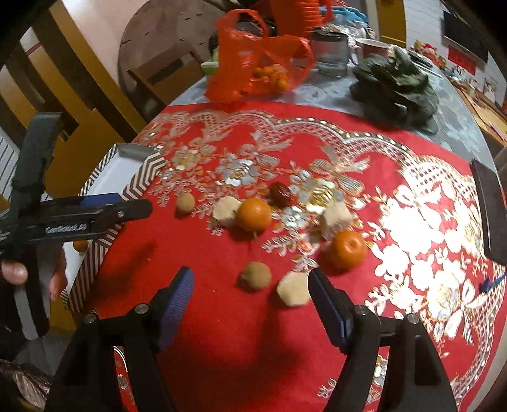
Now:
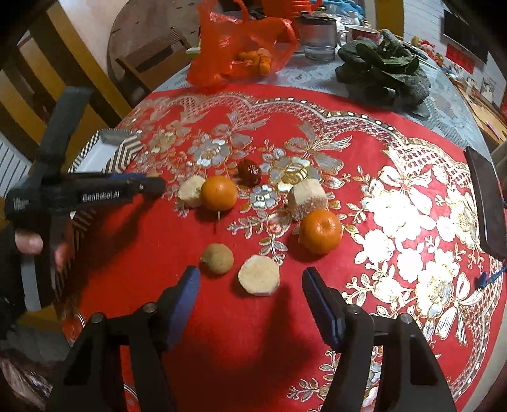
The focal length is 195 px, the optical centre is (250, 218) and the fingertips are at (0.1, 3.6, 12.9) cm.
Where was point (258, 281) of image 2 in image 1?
[295, 295]
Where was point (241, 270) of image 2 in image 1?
[279, 285]
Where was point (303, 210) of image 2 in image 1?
[332, 231]
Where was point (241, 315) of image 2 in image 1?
[278, 324]
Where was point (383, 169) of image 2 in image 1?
[398, 188]
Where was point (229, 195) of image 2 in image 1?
[265, 217]
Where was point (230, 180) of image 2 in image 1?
[264, 202]
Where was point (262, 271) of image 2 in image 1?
[298, 286]
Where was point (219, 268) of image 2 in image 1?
[258, 284]
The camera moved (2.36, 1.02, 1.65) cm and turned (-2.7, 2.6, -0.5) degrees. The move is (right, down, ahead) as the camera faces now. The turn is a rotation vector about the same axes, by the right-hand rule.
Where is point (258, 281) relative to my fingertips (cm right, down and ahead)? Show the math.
In image 1: (295, 295)
Lens distortion: too large to triangulate
Depth ≈ 13.4 cm
Right of the camera ≈ 0.6 cm
Down from the camera ≈ 4.5 cm
From the fingertips = (right, down, depth) - fingertips = (0.6, 4.5, 13.4) - (0.1, 3.6, 12.9) = (0.5, 0.9, 0.5) cm
Between the fingers? yes
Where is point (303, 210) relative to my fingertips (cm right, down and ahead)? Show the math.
In image 1: (332, 231)
Lens distortion: too large to triangulate
Depth ≈ 14.7 cm
Right of the camera ≈ 4.2 cm
Down from the camera ≈ -0.6 cm
From the fingertips = (right, down, depth) - fingertips = (4.2, -0.6, 14.7) - (0.1, 3.6, 12.9) = (4.1, -4.2, 1.8) cm
Between the fingers? no
